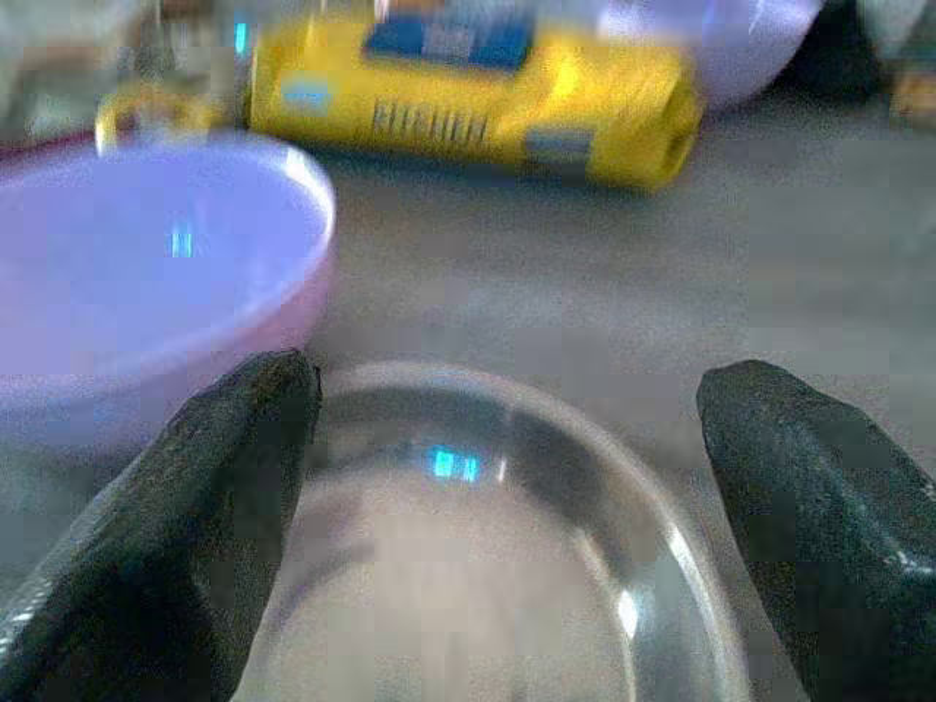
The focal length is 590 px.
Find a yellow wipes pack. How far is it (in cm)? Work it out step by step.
Pixel: (515, 94)
Opposite edges: (253, 59), (698, 119)
Span in the image = sqrt((698 - 253)^2 + (119 - 59)^2) = 449 px
True span ≈ 23.3 cm
Depth = focal length * true span / span in the image = 590 * 23.3 / 449 = 30.6 cm
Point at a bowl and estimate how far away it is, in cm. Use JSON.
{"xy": [161, 262], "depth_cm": 22.8}
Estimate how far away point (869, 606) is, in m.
0.060
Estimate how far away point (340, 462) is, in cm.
17.2
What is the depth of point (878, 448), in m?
0.066
